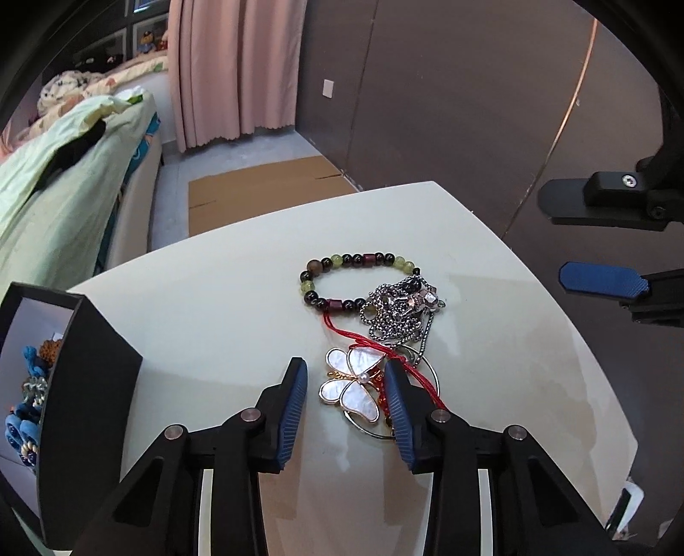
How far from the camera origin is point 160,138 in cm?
94.4

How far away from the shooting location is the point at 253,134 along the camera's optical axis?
4.350ft

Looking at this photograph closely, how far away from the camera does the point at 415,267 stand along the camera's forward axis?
17.9cm

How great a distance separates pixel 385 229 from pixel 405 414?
15.0 centimetres

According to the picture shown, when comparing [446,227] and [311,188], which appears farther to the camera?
[311,188]

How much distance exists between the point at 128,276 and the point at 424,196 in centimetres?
26.5

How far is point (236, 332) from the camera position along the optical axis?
134 millimetres

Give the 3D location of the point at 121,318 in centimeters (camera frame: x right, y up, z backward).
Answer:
(-14.3, -1.4, -12.5)

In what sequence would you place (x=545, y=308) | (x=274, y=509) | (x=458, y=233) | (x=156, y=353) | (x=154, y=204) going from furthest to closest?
(x=154, y=204) → (x=458, y=233) → (x=545, y=308) → (x=156, y=353) → (x=274, y=509)

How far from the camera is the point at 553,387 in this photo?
0.130m

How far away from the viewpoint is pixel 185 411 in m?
0.104

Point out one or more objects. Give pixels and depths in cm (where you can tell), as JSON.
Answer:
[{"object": "red cord", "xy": [342, 332]}, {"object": "chain", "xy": [400, 314]}, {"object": "butterfly brooch", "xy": [349, 385], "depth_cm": 12.2}]

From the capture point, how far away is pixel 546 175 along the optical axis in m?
0.373

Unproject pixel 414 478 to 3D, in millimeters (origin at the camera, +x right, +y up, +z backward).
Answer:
(34, -85, -100)

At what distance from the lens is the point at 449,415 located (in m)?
0.076

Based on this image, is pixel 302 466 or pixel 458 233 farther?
pixel 458 233

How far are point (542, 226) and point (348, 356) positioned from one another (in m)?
0.542
